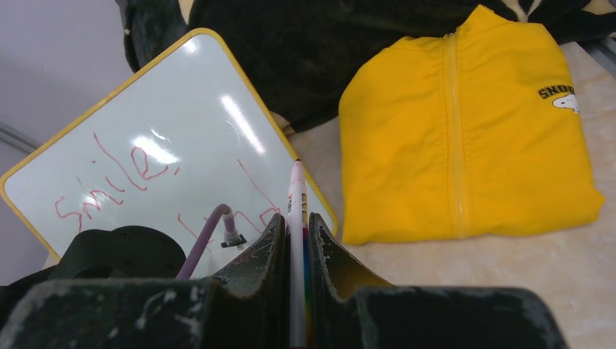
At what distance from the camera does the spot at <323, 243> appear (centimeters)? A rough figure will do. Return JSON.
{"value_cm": 10}
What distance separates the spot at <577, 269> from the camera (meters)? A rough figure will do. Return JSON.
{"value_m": 0.28}
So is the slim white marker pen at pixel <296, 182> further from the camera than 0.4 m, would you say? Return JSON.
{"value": false}
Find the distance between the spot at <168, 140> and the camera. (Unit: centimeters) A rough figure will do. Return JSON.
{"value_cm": 36}
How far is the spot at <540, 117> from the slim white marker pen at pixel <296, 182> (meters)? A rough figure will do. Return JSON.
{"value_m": 0.29}
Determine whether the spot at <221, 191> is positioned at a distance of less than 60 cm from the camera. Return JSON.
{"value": true}
